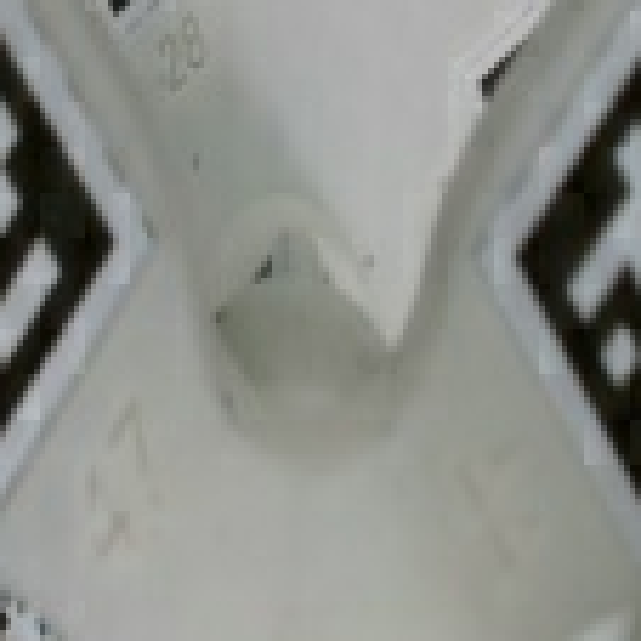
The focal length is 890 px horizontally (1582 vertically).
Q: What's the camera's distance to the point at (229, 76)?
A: 18.4 cm.
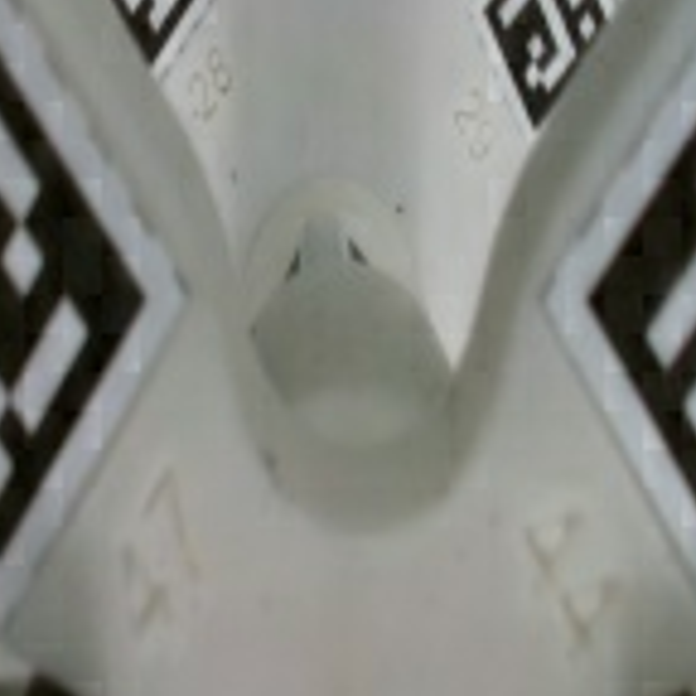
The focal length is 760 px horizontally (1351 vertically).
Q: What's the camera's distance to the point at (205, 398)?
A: 6.4 cm.
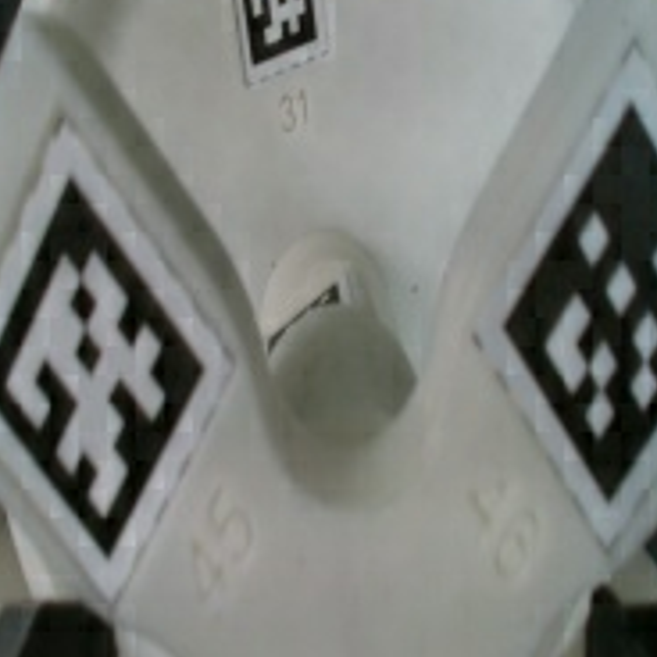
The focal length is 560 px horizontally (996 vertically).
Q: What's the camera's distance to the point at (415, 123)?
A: 16.1 cm.
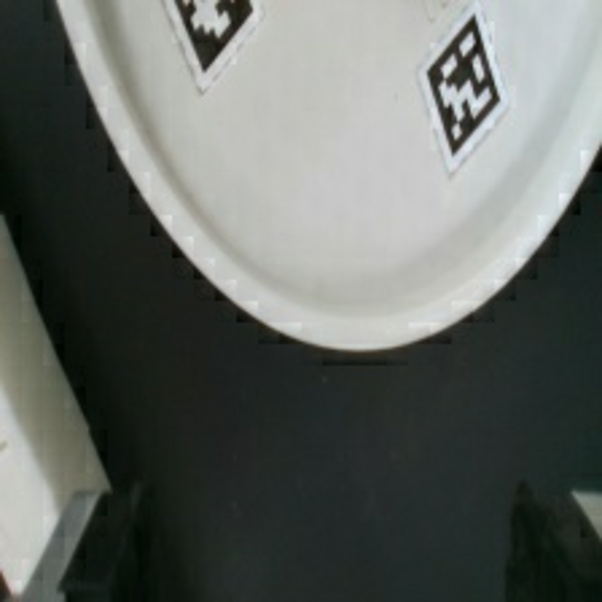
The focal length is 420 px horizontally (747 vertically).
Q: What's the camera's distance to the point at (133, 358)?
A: 14.9 cm.
